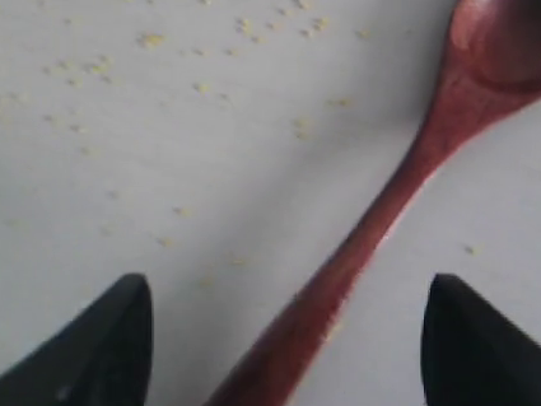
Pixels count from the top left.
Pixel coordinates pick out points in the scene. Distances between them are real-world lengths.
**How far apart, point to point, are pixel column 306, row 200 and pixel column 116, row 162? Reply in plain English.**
The direct distance between pixel column 306, row 200 and pixel column 116, row 162 works out to 5.1 cm.

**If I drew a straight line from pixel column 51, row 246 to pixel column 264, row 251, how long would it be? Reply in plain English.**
The distance of pixel column 51, row 246 from pixel column 264, row 251 is about 5.3 cm.

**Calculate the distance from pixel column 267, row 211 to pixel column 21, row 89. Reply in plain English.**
In the real scene, pixel column 267, row 211 and pixel column 21, row 89 are separated by 7.3 cm, point to point.

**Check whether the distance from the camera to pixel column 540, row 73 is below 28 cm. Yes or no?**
yes

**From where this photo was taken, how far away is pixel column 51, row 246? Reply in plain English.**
The range from the camera to pixel column 51, row 246 is 16.2 cm.

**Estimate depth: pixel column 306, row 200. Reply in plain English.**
Relative to the camera, pixel column 306, row 200 sits at a depth of 16.7 cm.

